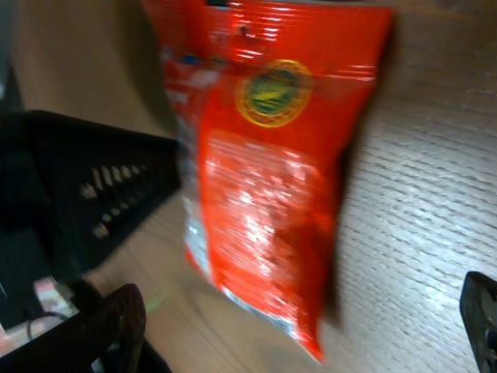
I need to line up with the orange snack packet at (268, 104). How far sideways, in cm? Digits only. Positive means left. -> +1.0
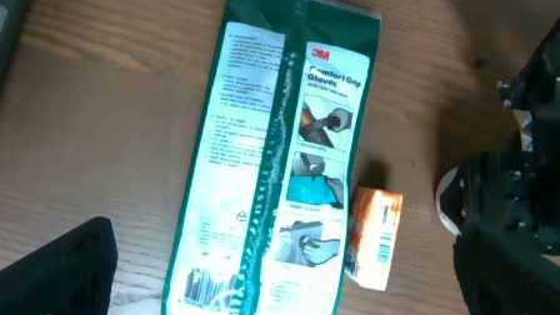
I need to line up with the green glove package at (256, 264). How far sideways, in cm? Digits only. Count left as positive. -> +2.0
